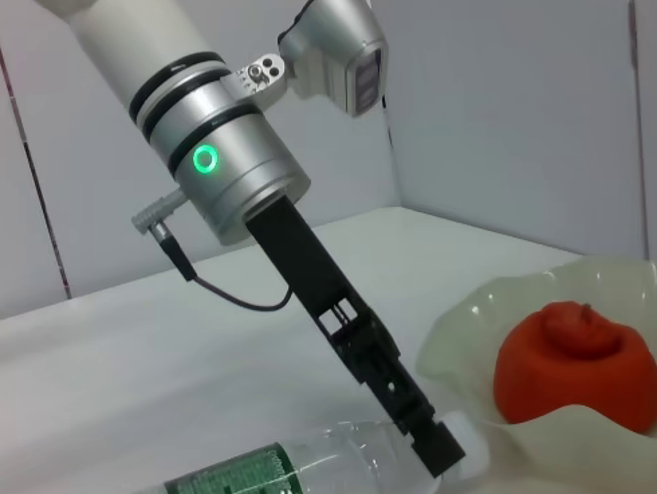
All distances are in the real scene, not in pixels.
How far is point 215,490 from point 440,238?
0.535m

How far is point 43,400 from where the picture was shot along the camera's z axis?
621mm

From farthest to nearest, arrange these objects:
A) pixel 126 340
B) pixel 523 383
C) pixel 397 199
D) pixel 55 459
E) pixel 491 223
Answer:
pixel 397 199, pixel 491 223, pixel 126 340, pixel 55 459, pixel 523 383

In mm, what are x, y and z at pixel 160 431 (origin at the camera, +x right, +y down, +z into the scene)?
(-111, 122, 541)

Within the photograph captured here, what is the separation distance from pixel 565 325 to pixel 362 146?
22.85 inches

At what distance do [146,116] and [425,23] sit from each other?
0.544 metres

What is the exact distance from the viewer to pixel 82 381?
2.113ft

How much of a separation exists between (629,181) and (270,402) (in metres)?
0.332

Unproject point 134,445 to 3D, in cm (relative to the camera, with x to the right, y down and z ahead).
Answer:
(-12.5, 12.8, 53.0)

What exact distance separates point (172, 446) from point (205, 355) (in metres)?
0.140

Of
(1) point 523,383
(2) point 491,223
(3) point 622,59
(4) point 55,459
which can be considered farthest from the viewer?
(2) point 491,223

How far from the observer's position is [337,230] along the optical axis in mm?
954

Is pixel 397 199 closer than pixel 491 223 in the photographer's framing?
No

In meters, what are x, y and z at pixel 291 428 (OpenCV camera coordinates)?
(-0.023, 0.115, 0.514)

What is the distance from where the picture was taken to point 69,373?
66.4 cm

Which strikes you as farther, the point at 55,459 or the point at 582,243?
the point at 582,243

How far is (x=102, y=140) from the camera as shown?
867 mm

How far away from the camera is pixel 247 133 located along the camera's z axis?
36.5 cm

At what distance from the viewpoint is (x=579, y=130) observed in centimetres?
68.2

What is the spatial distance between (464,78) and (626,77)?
22.2 cm

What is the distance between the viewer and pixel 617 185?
0.660 metres

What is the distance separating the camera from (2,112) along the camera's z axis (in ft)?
2.688
